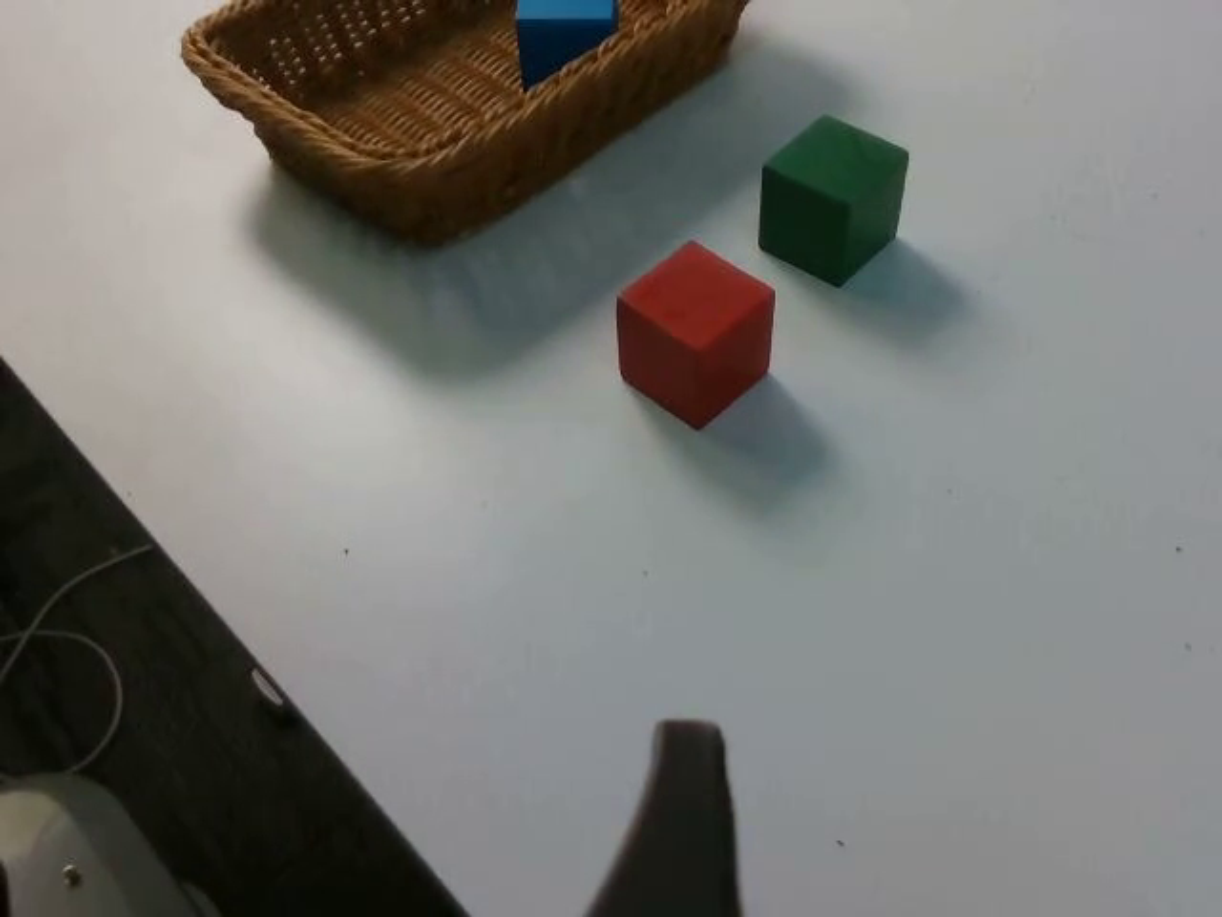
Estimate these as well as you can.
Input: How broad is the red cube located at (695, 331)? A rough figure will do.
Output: roughly 8 centimeters
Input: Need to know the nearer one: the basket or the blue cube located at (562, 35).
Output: the basket
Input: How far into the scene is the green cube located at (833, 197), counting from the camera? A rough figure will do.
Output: roughly 53 centimeters
